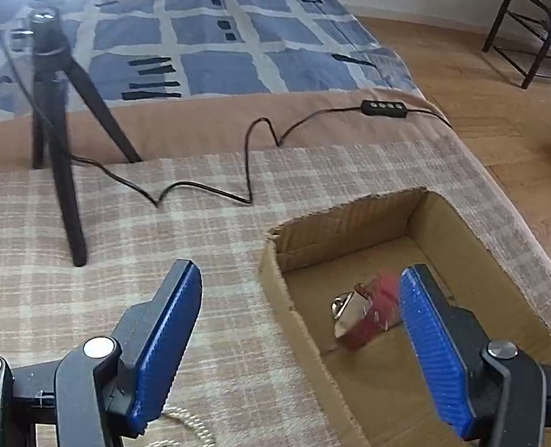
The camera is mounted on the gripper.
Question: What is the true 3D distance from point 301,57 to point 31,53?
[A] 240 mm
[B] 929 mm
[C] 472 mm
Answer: C

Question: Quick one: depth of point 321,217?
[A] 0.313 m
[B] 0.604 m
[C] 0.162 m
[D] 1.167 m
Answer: A

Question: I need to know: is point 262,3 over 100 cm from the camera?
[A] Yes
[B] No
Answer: B

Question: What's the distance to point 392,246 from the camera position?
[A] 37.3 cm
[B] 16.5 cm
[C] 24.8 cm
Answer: A

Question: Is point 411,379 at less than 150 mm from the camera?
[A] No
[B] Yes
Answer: A

